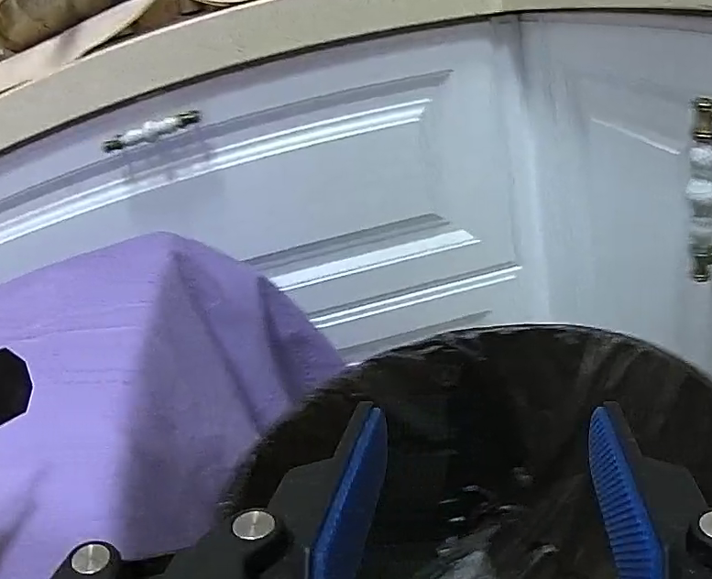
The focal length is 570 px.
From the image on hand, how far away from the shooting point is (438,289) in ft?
2.34

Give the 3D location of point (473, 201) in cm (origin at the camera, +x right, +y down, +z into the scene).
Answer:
(14.0, -10.7, 66.7)

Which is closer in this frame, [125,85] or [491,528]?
[491,528]

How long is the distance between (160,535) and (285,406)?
0.30m

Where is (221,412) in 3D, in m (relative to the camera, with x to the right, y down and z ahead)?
(-0.091, 0.079, 0.360)

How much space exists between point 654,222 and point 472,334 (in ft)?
0.60

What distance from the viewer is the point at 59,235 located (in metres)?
0.63

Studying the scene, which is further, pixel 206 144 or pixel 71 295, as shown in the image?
pixel 206 144

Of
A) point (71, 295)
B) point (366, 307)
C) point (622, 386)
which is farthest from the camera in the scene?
point (366, 307)

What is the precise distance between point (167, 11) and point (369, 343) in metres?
0.49

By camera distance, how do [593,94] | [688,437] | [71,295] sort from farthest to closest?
[593,94] → [71,295] → [688,437]

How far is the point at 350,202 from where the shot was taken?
0.65 meters

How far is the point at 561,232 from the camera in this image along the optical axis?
2.061ft

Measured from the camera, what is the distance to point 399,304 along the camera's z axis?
71.6 cm

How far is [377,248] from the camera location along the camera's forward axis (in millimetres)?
686

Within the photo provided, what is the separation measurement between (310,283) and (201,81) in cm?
27.3

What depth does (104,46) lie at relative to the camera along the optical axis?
0.59 metres

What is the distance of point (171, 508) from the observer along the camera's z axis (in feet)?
0.77

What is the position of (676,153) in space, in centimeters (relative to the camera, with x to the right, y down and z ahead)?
(22.1, -9.7, 34.2)

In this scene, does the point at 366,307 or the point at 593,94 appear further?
the point at 366,307

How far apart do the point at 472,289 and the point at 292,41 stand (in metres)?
0.38

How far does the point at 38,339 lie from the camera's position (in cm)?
33.4

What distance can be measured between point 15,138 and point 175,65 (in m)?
0.22
